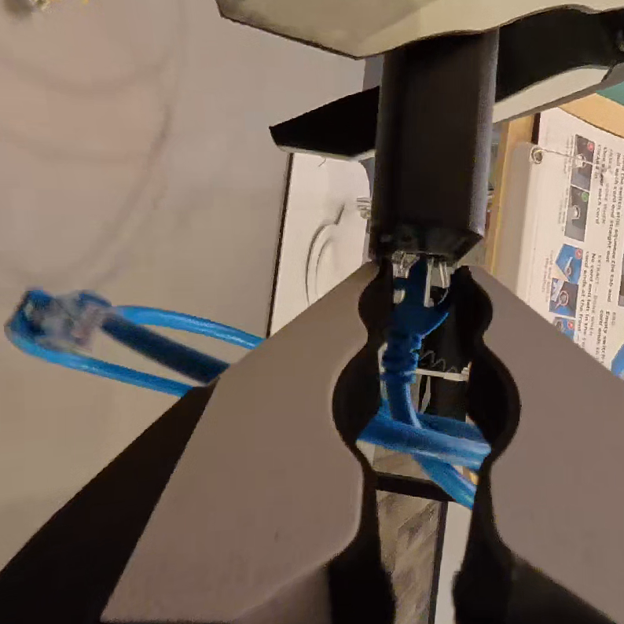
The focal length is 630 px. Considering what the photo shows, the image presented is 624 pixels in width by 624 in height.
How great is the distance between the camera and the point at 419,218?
0.109m

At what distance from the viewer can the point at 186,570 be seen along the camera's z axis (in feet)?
0.233

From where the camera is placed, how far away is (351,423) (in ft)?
0.339

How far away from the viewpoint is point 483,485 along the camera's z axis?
0.247 feet

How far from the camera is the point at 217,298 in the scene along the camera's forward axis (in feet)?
1.359

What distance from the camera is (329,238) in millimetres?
542
